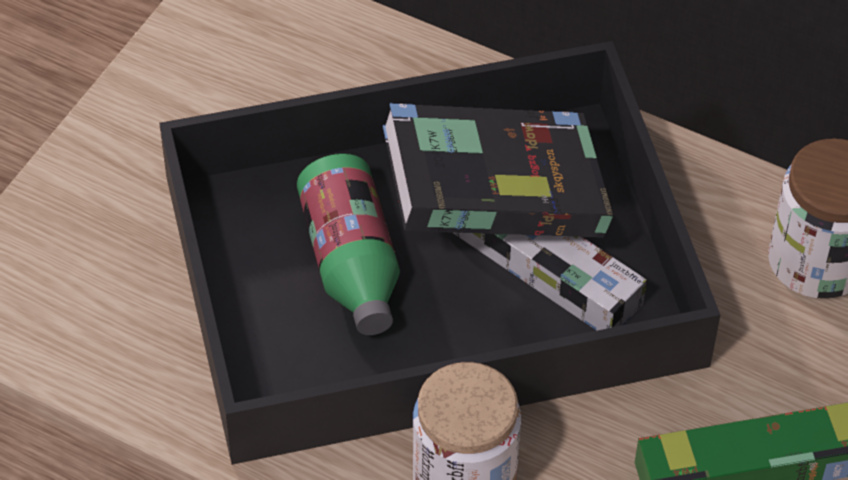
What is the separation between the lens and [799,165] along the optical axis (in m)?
1.84

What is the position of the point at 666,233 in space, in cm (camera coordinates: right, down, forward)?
(20.2, -0.5, 188.6)

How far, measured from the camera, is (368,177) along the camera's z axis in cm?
191.1

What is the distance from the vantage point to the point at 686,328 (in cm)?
180.6

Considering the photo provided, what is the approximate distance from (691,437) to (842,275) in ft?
0.69

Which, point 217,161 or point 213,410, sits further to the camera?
point 217,161

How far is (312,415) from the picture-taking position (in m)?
1.77

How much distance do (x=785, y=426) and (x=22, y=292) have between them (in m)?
0.64

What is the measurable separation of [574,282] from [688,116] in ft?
1.90

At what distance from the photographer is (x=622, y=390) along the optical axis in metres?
1.85

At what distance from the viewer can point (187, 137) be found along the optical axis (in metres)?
1.93

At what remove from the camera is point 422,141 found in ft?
6.09

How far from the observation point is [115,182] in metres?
1.97

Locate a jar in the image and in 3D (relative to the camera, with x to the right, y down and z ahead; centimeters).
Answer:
[466, 425], at (3.2, 13.9, 169.4)

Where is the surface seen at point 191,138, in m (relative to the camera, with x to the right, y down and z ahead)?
(-0.198, -0.086, 1.930)

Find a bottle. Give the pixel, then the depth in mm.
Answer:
(350, 238), 1856 mm

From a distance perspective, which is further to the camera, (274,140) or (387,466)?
(274,140)

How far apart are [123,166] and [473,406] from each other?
1.483 feet
